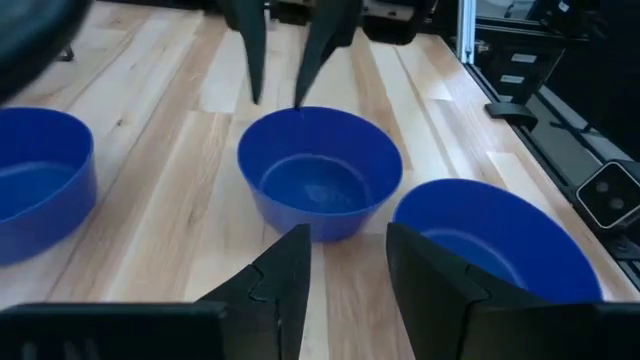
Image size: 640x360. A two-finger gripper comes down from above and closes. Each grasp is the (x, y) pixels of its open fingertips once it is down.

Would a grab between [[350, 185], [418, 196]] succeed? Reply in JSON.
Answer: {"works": true}

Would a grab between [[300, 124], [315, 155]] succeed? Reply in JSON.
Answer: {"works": false, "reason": "blocked"}

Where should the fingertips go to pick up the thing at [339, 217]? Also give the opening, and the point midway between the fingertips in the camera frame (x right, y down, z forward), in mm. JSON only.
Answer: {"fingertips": [[347, 179], [419, 186]], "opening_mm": 61, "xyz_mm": [50, 0, 268]}

